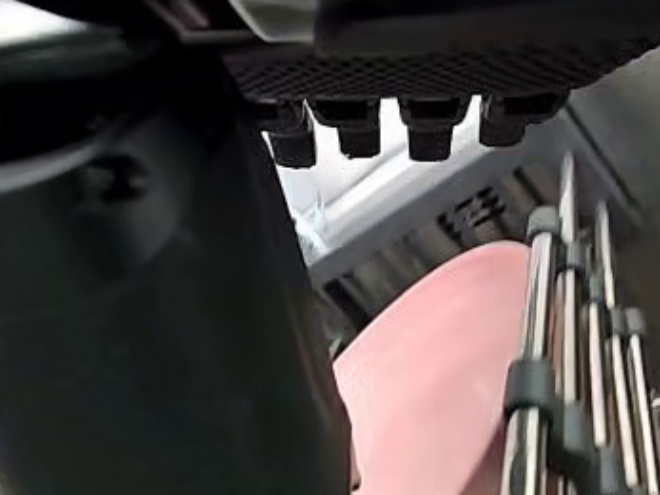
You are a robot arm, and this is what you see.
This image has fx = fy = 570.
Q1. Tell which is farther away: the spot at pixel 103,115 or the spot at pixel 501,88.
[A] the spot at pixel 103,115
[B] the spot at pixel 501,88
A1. B

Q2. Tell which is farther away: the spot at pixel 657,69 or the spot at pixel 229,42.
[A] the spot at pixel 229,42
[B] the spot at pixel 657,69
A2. B

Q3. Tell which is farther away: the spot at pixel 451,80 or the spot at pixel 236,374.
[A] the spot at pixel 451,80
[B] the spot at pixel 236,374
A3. A

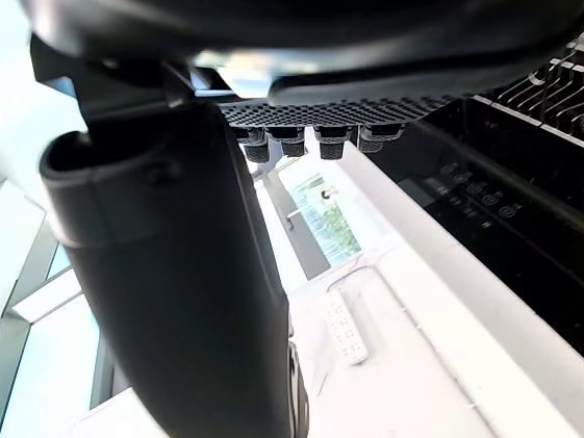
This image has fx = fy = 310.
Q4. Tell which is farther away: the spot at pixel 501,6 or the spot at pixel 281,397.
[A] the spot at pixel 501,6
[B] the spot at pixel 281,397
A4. B

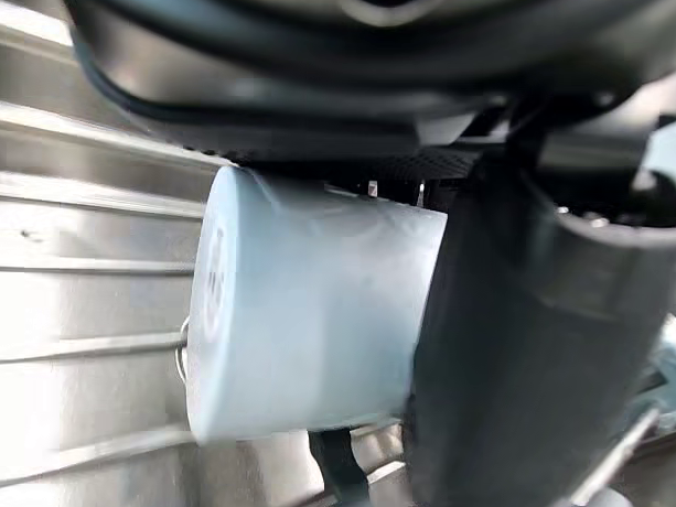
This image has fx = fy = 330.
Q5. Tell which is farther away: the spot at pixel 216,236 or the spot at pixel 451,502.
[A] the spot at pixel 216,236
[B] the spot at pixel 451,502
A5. A

